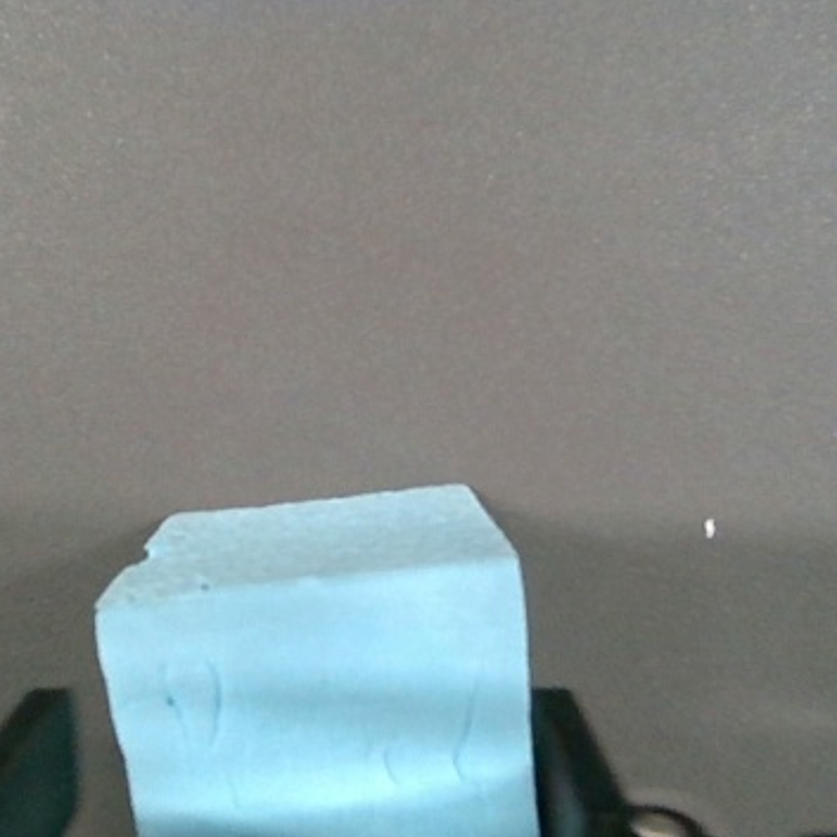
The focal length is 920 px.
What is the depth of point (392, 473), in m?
0.176
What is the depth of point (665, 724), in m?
0.181
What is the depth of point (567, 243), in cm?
17.3
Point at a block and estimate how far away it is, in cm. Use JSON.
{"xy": [318, 679], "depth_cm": 12.9}
